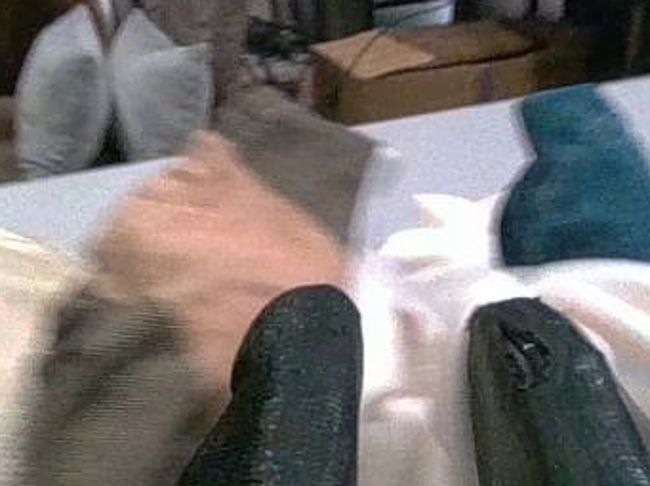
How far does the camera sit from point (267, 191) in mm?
174

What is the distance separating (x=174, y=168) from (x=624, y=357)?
0.379 feet

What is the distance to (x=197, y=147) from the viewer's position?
18.3 cm

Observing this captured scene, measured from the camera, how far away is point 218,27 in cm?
124.9

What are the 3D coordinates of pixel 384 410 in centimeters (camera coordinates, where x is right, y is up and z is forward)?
(0.8, -2.4, 11.0)

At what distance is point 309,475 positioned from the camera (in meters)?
0.06

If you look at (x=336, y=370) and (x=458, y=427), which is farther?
(x=458, y=427)

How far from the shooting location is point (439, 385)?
0.353 feet

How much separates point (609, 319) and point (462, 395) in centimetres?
2.4

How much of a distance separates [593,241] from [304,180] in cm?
7.9

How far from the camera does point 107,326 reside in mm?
143

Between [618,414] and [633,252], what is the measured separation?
0.14 meters

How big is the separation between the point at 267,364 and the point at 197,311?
68mm

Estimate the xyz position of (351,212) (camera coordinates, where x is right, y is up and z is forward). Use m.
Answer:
(0.006, 0.007, 0.176)

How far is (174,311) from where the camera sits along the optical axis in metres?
0.14

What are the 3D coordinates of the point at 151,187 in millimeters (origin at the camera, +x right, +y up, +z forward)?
(-41, 13, 183)

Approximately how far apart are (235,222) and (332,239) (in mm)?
23

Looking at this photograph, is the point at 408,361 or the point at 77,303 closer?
the point at 408,361

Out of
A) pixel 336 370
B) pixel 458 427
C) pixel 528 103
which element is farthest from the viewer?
pixel 528 103

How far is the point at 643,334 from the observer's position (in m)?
0.10

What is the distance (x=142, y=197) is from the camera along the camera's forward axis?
0.18m

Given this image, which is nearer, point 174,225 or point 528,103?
point 174,225

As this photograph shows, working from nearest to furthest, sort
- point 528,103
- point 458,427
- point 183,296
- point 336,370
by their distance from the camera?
1. point 336,370
2. point 458,427
3. point 183,296
4. point 528,103
